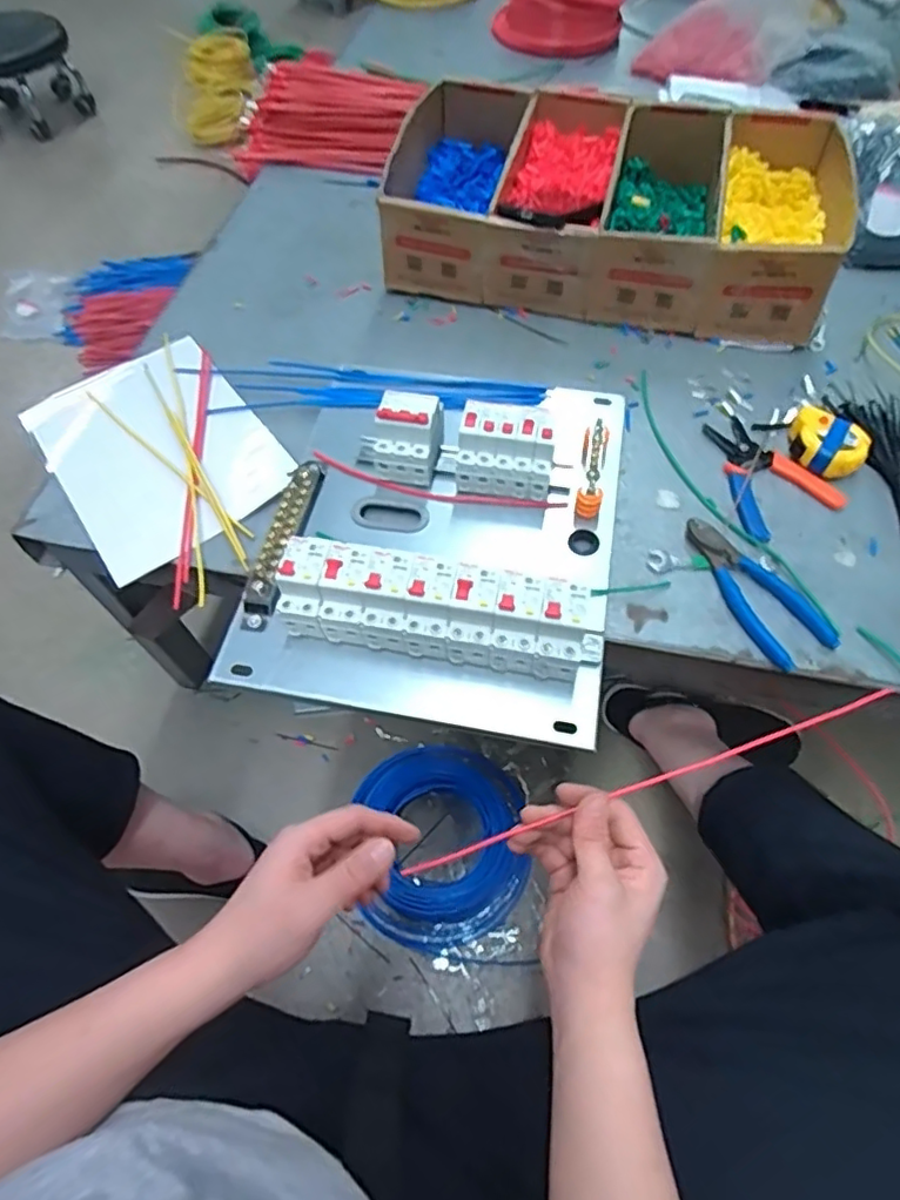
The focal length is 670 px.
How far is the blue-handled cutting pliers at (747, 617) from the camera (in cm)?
61.5
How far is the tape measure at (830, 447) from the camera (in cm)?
69.0
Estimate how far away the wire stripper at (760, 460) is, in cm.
69.0
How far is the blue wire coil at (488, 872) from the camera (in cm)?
91.0
